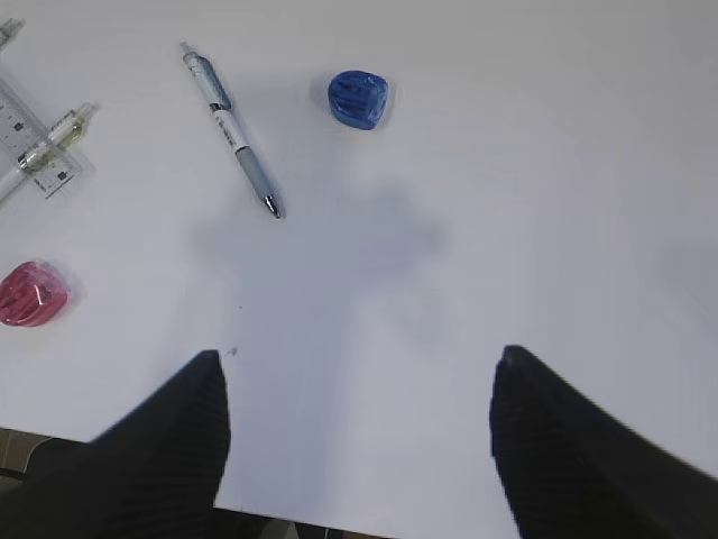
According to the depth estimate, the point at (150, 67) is 41 cm from the camera.
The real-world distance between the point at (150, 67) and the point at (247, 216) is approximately 13 cm.
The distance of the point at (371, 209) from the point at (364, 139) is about 5 cm.
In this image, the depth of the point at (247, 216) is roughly 39 cm.
